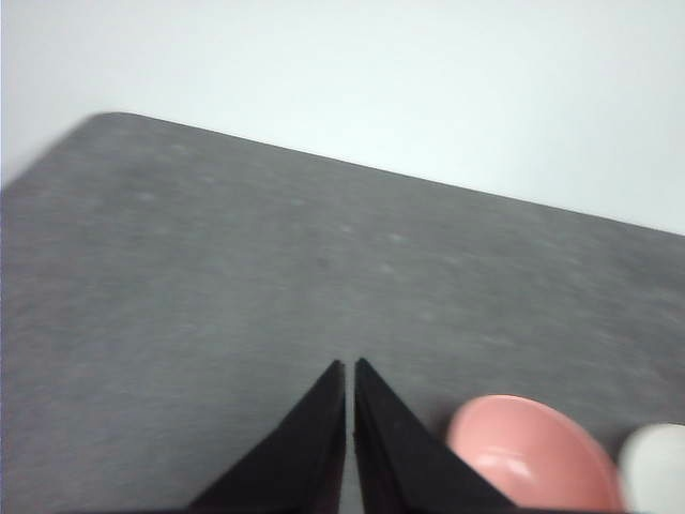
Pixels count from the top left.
sensor-to-point <544, 336> distance: 0.53 meters.
point <348, 274> camera distance: 0.54 meters.
point <12, 347> camera depth: 0.36 meters.
point <659, 25> camera depth: 0.65 meters.
which nearer point <376, 26> vs point <446, 467>: Point <446, 467>.
